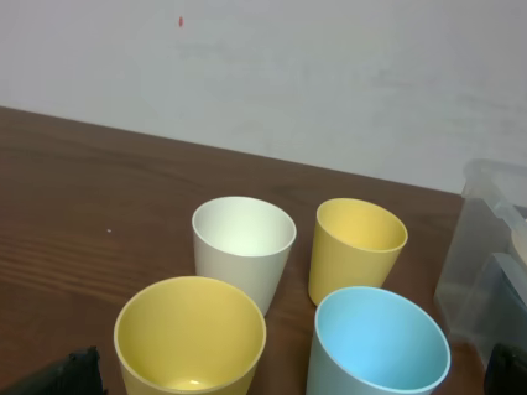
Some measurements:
(1) For alignment with the gripper, which side of the frame should the yellow cup seen at <361, 233> be shifted toward?
[A] left
[B] right
Solution: [A] left
(2) If the gripper wants to line up with the blue cup seen at <380, 353>, which way should it move laterally?
[A] left
[B] right
Solution: [B] right
(3) Moving 20 centimetres along the pointing direction, do the gripper's fingertips undershoot the yellow cup seen at <361, 233>?
[A] No
[B] Yes
Solution: [B] Yes
(4) As seen in the frame, should the blue cup seen at <380, 353> be carried up or down to reach the yellow cup seen at <361, 233>?
[A] up
[B] down
Solution: [A] up
(5) Quick check: if the gripper pushes 20 centimetres straight ahead, do the fingertips stop short of the blue cup seen at <380, 353>?
[A] No
[B] Yes
Solution: [A] No
